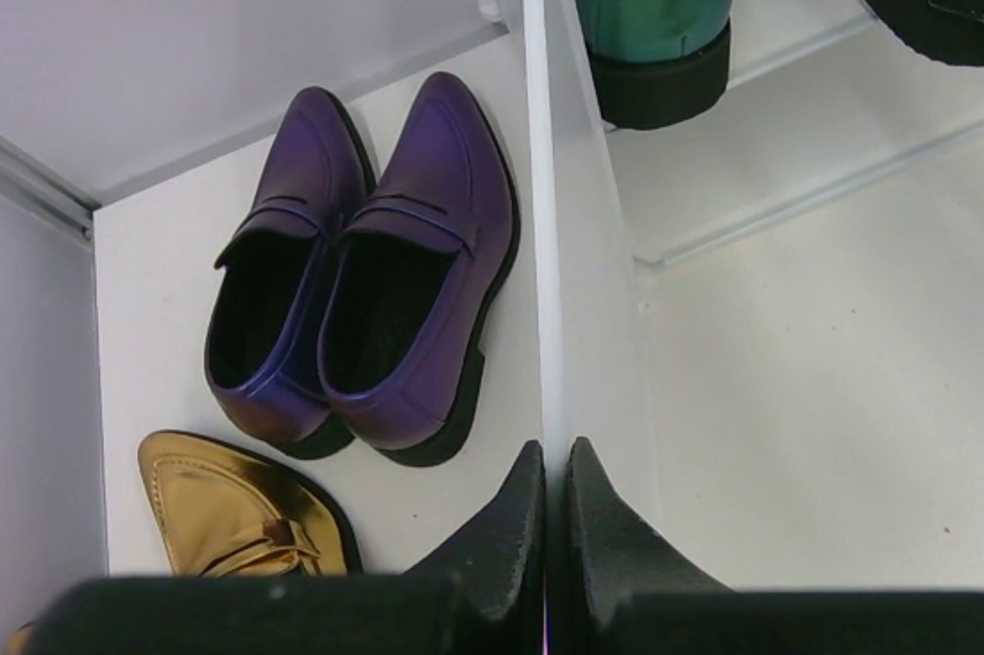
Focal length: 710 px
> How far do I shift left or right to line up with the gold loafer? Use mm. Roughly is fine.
Left: 203 mm
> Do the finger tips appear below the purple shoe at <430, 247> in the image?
Yes
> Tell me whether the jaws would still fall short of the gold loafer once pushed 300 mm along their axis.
No
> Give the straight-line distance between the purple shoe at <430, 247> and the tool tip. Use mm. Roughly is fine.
~316 mm
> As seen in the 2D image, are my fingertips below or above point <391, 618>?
Above
